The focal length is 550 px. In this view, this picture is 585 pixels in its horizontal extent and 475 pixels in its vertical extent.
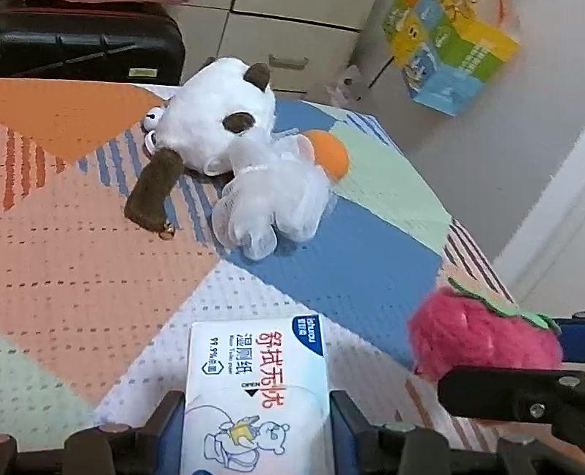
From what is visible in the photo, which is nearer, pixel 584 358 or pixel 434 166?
pixel 584 358

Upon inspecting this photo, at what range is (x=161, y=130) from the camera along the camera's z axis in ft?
1.106

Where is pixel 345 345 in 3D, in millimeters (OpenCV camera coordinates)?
(29, 57, 288)

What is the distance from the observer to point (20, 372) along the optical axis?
212 millimetres

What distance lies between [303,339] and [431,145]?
975 mm

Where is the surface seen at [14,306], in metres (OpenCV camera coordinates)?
(-0.132, 0.031, 0.235)

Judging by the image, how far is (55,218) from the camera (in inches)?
11.25

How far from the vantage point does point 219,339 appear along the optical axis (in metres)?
0.155

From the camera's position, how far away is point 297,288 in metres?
0.309

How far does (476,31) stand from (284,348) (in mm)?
809

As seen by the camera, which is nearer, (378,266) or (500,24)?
(378,266)

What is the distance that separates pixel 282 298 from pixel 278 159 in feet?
0.274

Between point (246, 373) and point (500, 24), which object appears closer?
point (246, 373)

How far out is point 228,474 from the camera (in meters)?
0.123

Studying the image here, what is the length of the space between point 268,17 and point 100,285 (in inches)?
39.39

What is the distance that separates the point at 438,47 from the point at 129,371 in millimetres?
809

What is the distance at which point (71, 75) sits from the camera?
0.796 metres

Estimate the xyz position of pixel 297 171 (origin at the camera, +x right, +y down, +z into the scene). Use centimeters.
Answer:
(0.3, -3.8, 31.6)

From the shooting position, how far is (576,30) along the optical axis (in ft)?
2.412

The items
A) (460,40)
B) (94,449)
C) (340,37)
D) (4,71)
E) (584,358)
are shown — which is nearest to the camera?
(94,449)

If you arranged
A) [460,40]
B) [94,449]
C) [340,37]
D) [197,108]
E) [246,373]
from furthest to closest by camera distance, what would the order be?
[340,37], [460,40], [197,108], [246,373], [94,449]

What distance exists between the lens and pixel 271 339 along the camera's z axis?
0.154 m

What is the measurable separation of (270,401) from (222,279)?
0.162 metres
